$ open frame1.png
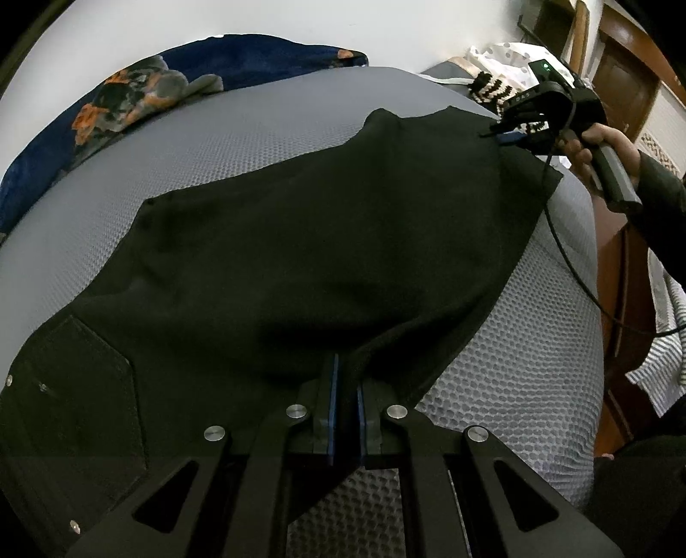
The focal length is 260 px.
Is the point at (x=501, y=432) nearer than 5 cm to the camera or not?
No.

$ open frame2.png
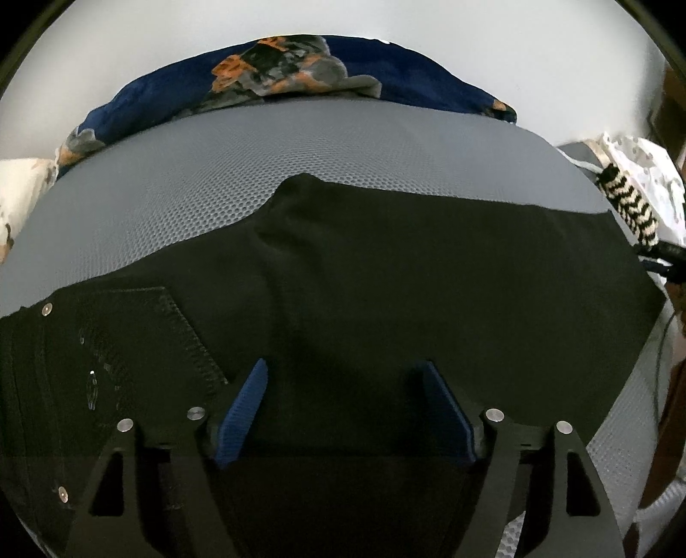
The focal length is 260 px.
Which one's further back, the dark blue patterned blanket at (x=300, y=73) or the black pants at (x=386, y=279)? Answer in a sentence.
The dark blue patterned blanket is farther.

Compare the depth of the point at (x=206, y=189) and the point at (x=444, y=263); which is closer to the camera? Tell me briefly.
The point at (x=444, y=263), I think.

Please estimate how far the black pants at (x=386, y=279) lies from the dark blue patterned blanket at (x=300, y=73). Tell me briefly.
~39.0 cm

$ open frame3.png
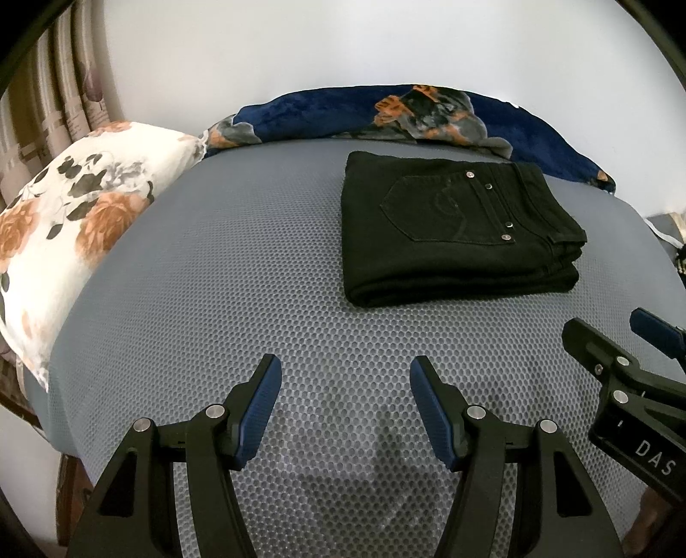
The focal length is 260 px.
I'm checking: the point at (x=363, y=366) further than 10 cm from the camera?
Yes.

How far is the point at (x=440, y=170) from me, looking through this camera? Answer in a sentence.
That's 26.3 cm.

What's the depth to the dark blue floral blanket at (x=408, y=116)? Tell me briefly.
Roughly 41.5 cm from the viewpoint.

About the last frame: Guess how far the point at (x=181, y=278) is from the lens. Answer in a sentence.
Its depth is about 21.9 cm.

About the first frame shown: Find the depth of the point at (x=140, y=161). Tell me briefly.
23.1 cm, roughly.

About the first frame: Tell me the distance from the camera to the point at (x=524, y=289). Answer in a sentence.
I'd say 16.8 cm.

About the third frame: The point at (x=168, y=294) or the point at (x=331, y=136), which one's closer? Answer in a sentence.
The point at (x=168, y=294) is nearer.

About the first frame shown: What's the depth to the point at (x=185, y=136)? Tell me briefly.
Roughly 25.7 cm from the viewpoint.

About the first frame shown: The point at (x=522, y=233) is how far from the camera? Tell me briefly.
20.1 cm or so.

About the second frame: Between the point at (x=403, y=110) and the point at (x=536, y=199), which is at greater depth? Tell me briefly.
The point at (x=403, y=110), by depth.

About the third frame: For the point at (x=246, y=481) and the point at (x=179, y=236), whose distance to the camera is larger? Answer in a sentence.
The point at (x=179, y=236) is the more distant one.

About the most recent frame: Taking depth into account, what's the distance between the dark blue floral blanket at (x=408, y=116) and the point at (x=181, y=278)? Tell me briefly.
Straight line: 46.8 cm.

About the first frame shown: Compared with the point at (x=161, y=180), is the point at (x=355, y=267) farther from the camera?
No.

